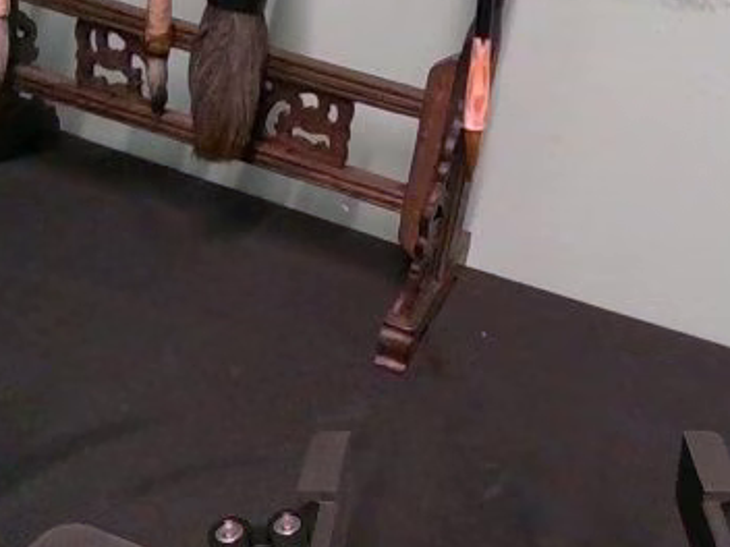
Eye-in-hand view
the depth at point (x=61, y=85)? 40.5 centimeters
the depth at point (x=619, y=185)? 37.3 centimeters
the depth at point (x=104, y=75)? 40.1 centimeters
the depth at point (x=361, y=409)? 32.7 centimeters
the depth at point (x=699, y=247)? 37.1 centimeters
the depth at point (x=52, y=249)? 39.4 centimeters
